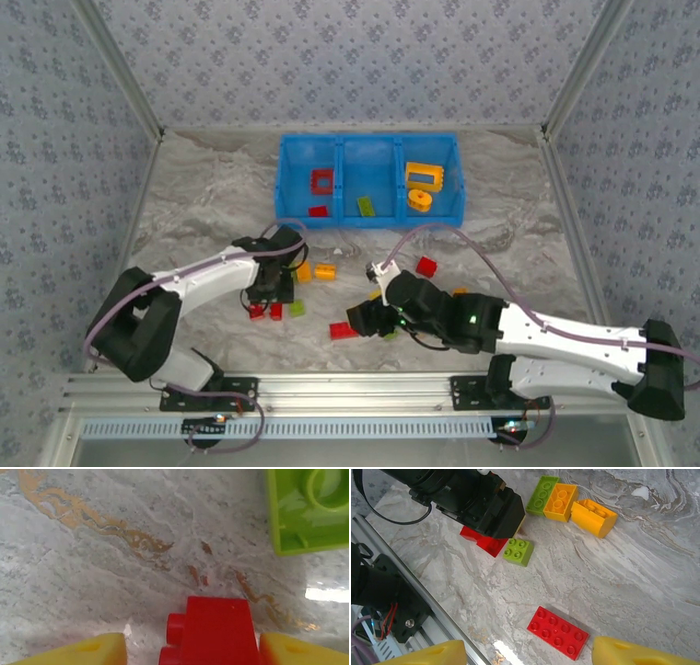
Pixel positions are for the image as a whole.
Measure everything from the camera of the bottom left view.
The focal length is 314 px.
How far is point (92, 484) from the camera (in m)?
0.091
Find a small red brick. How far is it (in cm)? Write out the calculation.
Pixel: (209, 655)
Edge pixels: (159, 659), (259, 659)
Span in pixels = 259 - 159 = 100 px
Actual span: about 2.4 cm
Distance = focal length * actual span / span in pixels = 314 * 2.4 / 100 = 7.5 cm
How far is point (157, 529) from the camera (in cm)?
9.4
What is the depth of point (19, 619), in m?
0.107
